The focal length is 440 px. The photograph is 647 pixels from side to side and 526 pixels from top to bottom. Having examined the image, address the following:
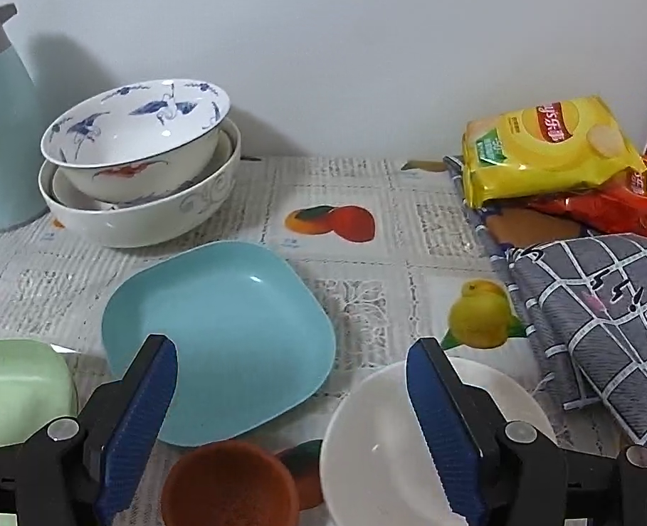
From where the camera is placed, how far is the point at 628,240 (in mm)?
325

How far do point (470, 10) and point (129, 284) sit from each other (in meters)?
0.426

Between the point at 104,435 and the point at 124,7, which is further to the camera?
the point at 124,7

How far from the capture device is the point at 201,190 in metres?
0.328

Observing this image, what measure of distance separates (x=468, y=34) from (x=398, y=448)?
41.3 centimetres

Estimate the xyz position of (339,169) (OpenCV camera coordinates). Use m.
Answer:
(0.018, -0.102, 0.473)

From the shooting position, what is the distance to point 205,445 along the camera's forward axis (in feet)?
0.714

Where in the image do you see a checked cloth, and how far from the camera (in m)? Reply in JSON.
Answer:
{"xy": [640, 317], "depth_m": 0.284}

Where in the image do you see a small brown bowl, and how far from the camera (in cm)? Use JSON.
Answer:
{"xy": [230, 502], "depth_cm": 21.6}

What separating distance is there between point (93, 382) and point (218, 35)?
354 mm

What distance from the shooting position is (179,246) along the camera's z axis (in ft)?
1.227

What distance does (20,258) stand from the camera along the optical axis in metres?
0.349

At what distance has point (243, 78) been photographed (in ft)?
1.439

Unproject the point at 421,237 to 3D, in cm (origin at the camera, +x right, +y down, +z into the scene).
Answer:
(9.0, -2.3, 39.8)

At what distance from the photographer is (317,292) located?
33.6 cm

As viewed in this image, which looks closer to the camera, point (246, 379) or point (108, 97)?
point (246, 379)

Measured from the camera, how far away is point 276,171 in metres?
0.468

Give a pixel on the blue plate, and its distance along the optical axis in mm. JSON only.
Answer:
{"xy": [220, 331], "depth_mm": 298}

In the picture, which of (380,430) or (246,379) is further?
(246,379)

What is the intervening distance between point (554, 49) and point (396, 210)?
284mm

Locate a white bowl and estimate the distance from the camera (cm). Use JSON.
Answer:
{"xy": [398, 473], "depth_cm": 22.8}
